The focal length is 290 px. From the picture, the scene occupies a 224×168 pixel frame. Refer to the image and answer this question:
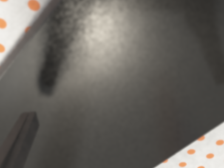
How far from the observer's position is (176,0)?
0.238 feet

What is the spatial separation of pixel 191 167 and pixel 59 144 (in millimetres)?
59

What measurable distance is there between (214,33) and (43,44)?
0.048 metres

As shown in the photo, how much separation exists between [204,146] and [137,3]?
70 millimetres

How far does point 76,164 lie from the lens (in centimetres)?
11.3

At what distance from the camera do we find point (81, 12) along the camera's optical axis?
76 mm

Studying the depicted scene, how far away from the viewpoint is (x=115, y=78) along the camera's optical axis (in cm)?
8.8

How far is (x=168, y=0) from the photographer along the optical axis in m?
0.073

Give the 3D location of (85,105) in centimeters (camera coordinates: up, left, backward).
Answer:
(-0.7, 0.9, -9.5)

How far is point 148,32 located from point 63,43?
0.024 m

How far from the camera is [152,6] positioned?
0.242 ft

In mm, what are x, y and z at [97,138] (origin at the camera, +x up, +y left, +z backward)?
(-20, 5, -104)

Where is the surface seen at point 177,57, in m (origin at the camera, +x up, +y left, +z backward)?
(0.008, -0.019, -0.082)

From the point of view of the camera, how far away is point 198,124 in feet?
0.320

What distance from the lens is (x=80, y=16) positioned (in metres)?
0.077

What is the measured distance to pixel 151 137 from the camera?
0.102 metres
